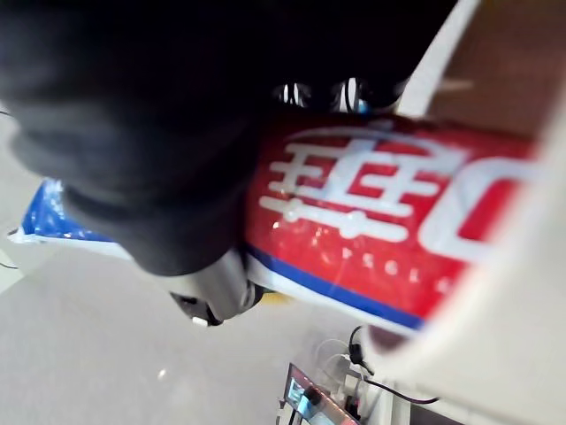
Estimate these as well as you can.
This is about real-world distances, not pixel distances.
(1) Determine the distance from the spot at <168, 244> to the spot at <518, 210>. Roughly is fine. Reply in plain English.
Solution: I'd say 3 in.
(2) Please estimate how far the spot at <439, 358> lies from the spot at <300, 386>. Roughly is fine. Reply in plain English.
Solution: Just about 33 in.
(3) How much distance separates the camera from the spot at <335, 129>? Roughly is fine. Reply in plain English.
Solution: Roughly 3 in.
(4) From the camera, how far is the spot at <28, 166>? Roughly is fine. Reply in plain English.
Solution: 2 in, roughly.
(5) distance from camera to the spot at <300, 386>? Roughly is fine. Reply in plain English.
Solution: That's 30 in.
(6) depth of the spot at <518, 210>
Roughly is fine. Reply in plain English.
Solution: It's roughly 2 in from the lens.
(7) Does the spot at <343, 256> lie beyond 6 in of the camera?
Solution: No.
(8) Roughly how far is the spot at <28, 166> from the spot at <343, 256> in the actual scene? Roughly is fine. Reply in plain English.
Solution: Close to 3 in.
